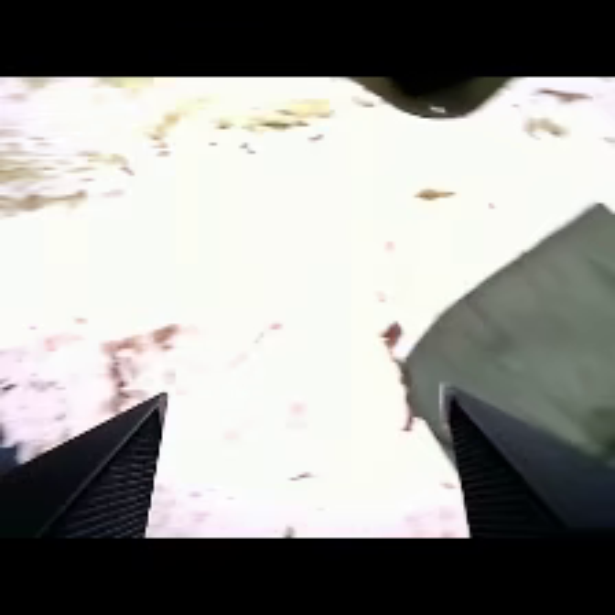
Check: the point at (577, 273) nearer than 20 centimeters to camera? No.
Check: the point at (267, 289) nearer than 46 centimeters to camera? Yes.
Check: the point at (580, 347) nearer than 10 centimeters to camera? No.
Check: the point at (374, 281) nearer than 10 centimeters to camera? No.
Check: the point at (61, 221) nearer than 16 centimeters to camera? No.
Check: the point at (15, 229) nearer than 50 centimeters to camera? Yes.
